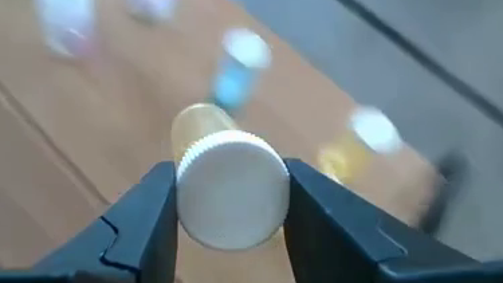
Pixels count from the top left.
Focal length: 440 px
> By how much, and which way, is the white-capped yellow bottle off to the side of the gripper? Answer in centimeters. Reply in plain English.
Around 0.3cm to the left.
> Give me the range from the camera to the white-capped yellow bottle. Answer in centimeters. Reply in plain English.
It's roughly 9.5cm from the lens.
